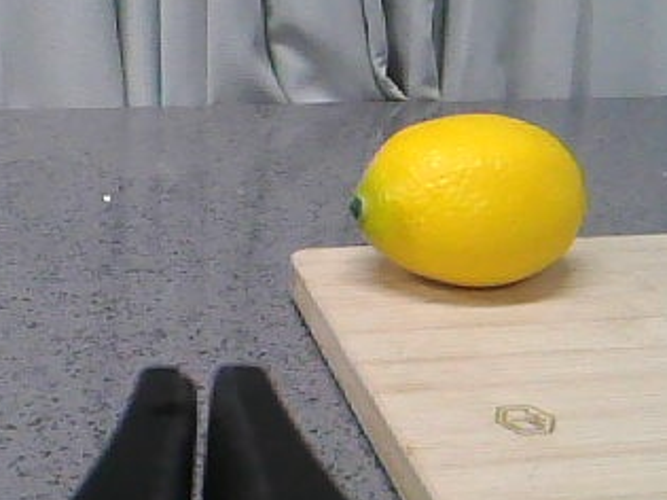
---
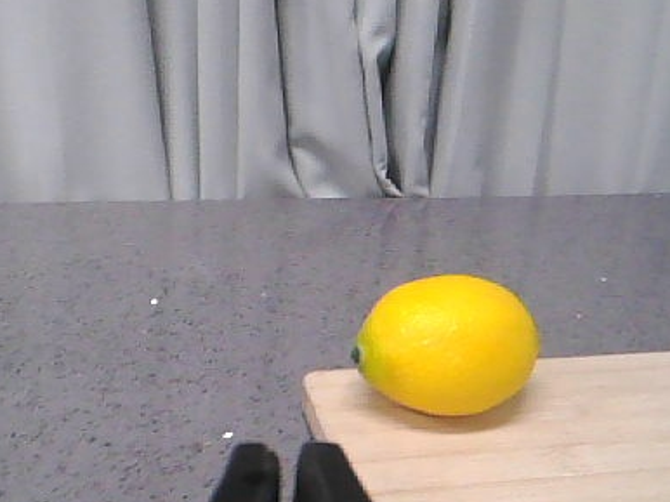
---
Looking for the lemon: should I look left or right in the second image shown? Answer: right
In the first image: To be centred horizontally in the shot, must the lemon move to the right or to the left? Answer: left
